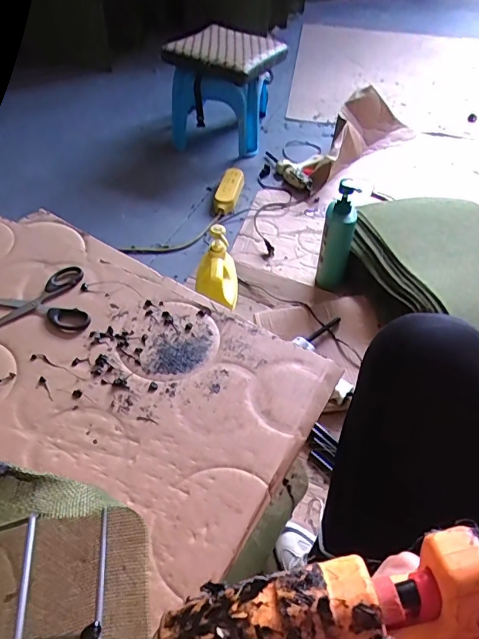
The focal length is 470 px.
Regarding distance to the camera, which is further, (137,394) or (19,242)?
(19,242)

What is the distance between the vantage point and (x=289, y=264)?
1.160 metres

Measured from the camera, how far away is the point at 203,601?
21.2cm

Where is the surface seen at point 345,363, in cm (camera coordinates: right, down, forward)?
(21.5, 8.9, 93.6)

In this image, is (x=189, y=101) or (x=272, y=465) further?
(x=189, y=101)

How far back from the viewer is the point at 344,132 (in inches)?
53.12

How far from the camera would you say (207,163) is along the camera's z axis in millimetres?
1511

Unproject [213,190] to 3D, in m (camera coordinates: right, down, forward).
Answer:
(-0.073, -0.357, 1.318)

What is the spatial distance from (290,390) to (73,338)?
0.833ft

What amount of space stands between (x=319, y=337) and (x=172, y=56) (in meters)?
0.957

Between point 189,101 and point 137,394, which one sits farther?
point 189,101

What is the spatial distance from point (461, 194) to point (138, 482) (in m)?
1.483

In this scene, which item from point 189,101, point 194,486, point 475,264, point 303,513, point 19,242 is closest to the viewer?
point 194,486

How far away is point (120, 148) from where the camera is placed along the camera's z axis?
5.080 ft

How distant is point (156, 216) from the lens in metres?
1.286

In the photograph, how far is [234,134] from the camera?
4.818ft

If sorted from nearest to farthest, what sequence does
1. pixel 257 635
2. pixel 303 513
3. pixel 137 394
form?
pixel 257 635, pixel 137 394, pixel 303 513

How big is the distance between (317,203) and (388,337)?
3.078 feet

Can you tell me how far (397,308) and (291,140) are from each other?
850mm

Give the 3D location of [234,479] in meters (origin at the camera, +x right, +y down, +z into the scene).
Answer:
(-0.005, 0.151, 0.431)

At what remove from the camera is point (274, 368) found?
516 millimetres

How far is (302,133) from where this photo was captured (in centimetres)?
161.3

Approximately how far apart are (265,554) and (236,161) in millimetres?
1182
